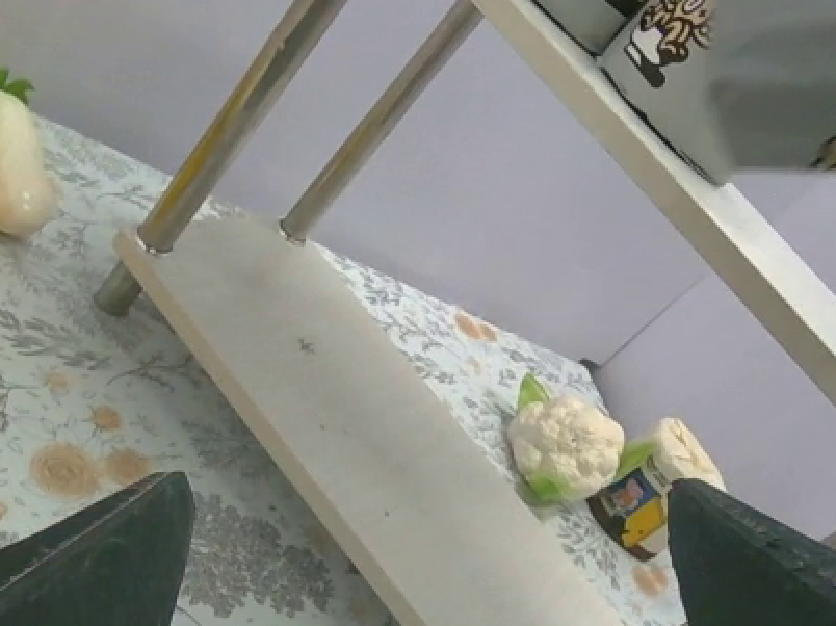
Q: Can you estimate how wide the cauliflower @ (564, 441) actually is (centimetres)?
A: 11.2 centimetres wide.
